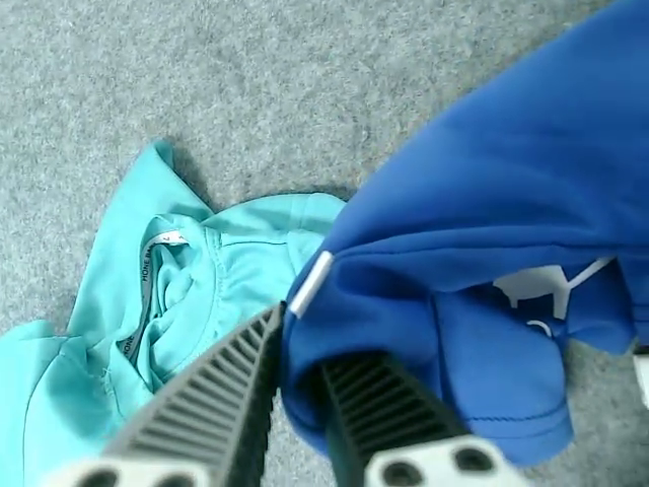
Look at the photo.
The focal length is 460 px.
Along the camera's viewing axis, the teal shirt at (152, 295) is 272 mm out.
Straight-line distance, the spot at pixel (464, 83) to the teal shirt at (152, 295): 208 mm.
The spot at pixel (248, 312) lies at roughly 245 mm from the camera.
